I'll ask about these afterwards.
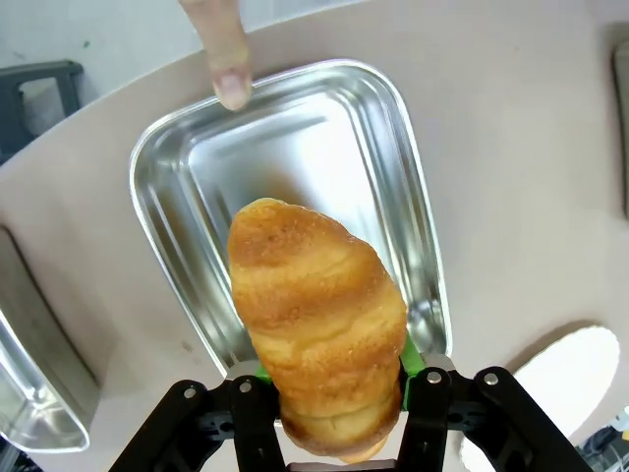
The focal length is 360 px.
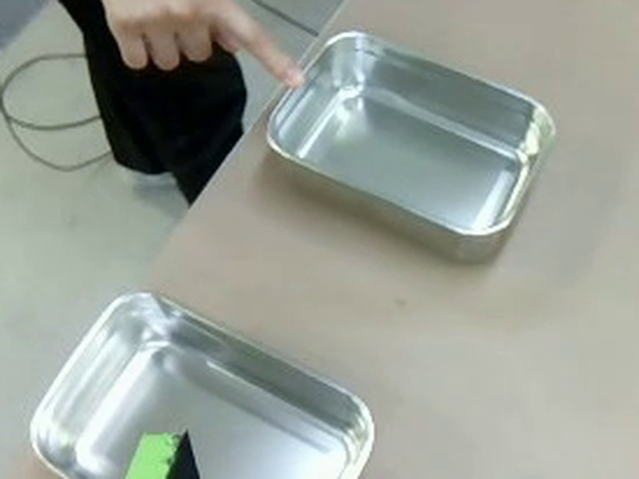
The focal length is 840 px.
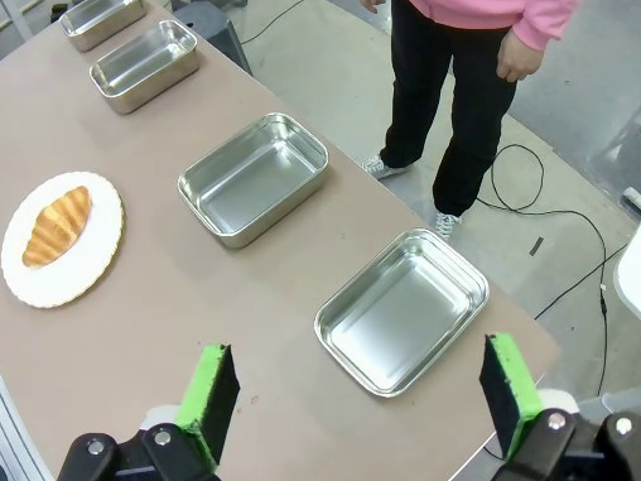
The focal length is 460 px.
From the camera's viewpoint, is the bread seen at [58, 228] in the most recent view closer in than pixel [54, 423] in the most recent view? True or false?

false

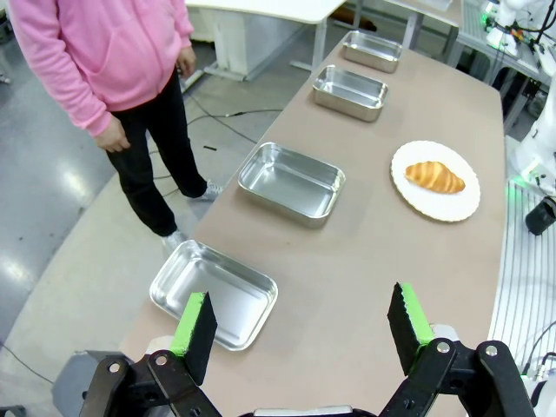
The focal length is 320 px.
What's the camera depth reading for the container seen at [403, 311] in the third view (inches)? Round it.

22

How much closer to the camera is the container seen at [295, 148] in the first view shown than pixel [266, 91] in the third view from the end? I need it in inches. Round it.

65

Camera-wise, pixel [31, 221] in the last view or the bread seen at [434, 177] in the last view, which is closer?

bread seen at [434, 177] in the last view

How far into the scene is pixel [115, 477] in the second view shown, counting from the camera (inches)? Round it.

20

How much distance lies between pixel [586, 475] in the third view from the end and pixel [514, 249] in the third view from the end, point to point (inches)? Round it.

7

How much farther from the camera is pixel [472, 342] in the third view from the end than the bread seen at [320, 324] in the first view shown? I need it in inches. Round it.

18

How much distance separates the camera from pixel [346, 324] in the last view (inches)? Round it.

20

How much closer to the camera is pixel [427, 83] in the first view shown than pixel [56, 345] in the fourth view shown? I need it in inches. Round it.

42

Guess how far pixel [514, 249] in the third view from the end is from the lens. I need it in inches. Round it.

23

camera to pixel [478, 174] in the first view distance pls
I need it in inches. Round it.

8

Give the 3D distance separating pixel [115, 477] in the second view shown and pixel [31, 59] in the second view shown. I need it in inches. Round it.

65

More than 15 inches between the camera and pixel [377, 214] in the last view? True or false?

true

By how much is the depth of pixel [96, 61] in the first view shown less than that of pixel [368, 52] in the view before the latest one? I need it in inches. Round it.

46

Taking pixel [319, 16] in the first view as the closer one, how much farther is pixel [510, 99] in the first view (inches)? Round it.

1

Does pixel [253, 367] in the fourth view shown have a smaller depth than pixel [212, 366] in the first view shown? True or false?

false

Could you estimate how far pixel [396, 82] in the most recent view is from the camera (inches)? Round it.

33

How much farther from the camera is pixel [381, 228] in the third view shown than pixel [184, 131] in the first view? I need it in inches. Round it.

17

